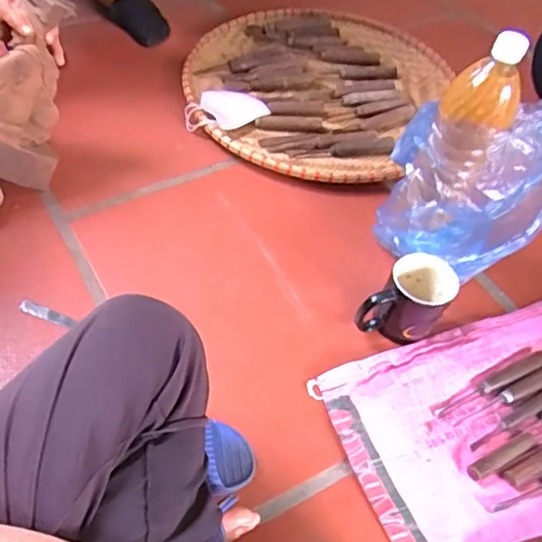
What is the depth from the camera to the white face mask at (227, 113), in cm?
102.0
